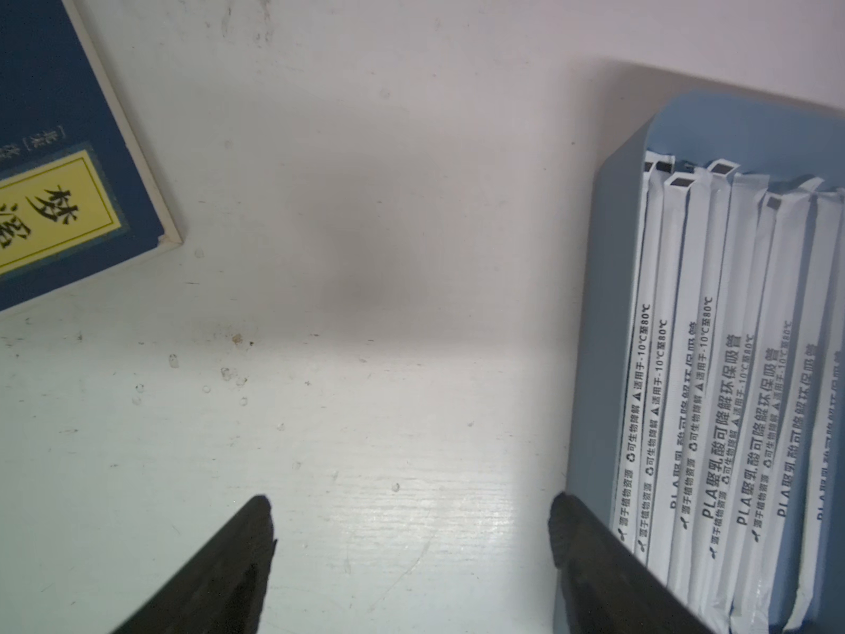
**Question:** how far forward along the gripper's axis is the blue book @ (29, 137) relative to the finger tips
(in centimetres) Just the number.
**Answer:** 8.7

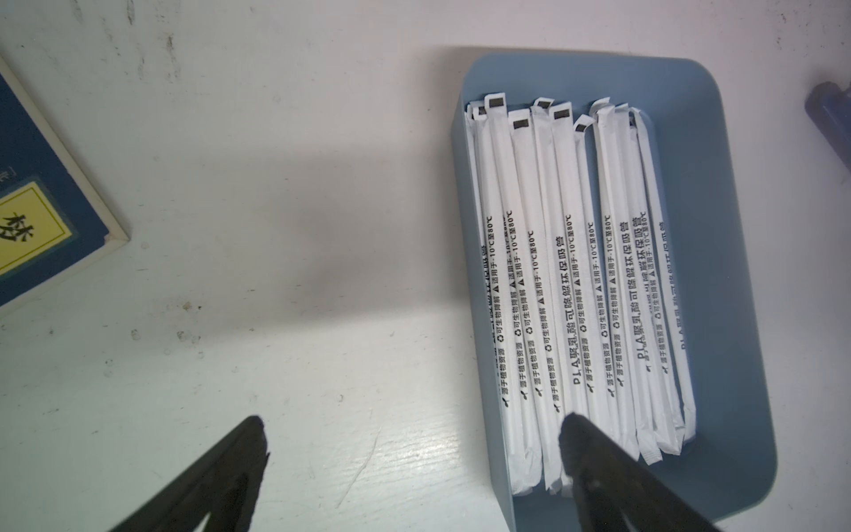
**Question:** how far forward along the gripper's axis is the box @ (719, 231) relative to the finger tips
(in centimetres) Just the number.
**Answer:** 13.3

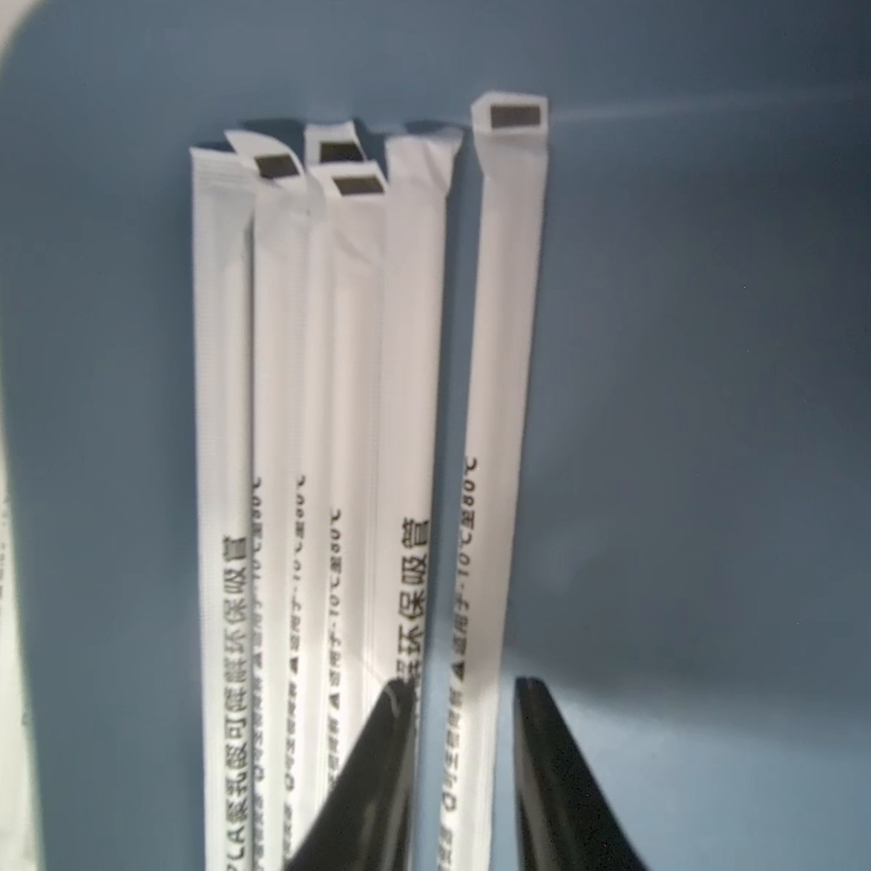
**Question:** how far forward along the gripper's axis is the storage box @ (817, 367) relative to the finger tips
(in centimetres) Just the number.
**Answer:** 2.4

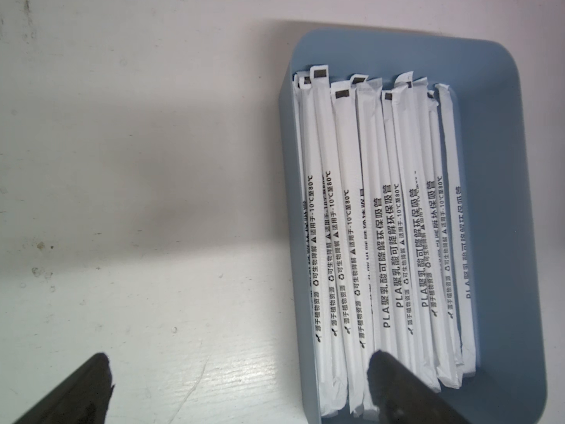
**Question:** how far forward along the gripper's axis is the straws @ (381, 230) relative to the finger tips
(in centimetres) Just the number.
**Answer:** 11.8

